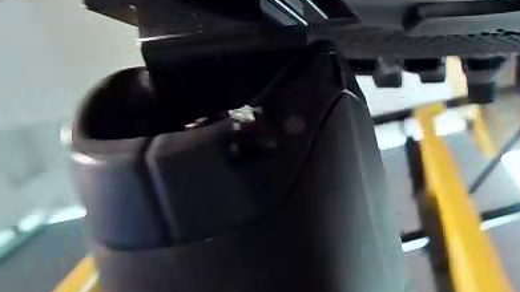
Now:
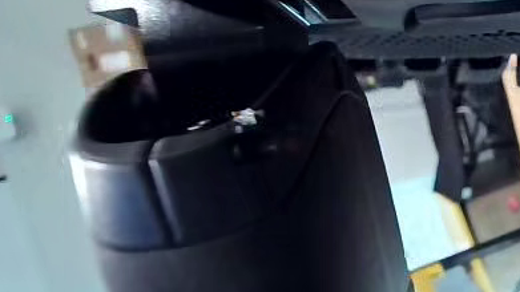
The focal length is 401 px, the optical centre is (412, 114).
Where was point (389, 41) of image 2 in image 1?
on the gripper
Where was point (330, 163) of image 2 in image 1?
on the gripper
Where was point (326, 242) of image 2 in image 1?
on the gripper
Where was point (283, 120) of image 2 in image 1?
on the gripper
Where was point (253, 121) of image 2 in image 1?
on the gripper
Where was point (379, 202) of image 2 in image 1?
on the gripper
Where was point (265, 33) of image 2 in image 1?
on the gripper
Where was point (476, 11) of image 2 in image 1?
on the gripper
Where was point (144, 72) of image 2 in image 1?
on the gripper
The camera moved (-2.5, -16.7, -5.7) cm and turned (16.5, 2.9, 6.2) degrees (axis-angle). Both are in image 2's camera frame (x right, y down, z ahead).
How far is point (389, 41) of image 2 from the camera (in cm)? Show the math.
Same point in image 1: it moves with the camera, so can't triangulate
Depth by eye: about 8.7 cm
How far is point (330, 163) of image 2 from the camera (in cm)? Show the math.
Same point in image 1: it moves with the camera, so can't triangulate
Depth by eye: about 6.4 cm
